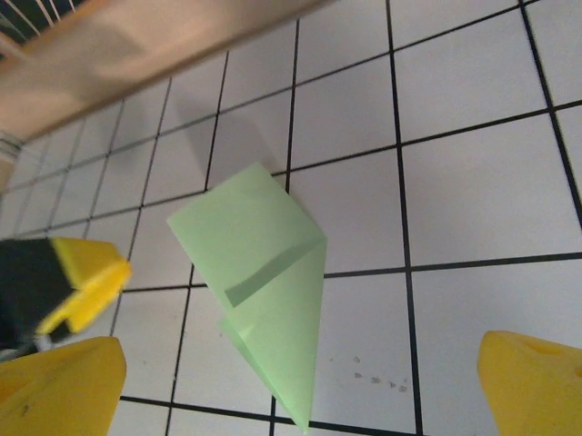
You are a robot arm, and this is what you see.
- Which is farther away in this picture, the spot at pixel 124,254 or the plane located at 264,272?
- The more distant is the spot at pixel 124,254.
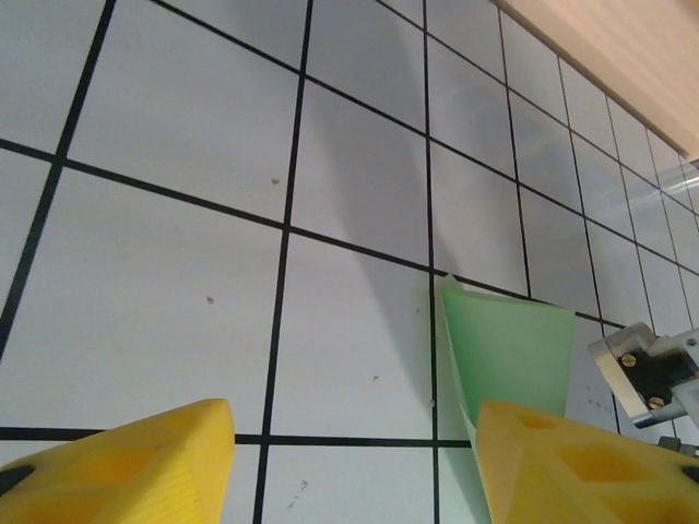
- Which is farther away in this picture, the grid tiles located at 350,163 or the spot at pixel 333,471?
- The more distant is the grid tiles located at 350,163.
